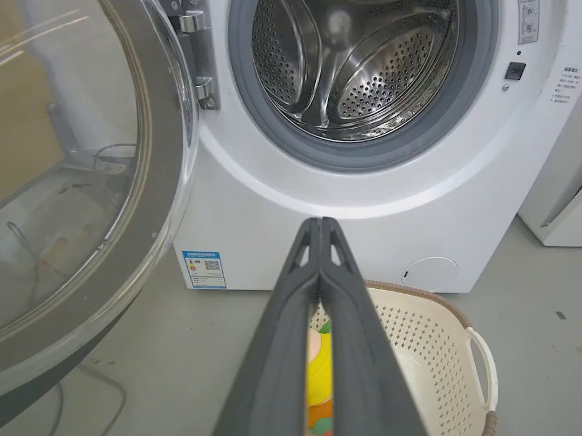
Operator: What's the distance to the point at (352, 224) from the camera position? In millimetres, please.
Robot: 517
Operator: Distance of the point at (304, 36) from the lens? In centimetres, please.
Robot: 68.2
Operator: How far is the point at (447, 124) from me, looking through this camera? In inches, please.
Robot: 16.3
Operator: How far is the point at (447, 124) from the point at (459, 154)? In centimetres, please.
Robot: 5.8
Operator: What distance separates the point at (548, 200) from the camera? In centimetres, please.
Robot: 73.3
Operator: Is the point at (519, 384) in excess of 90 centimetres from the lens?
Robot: No.
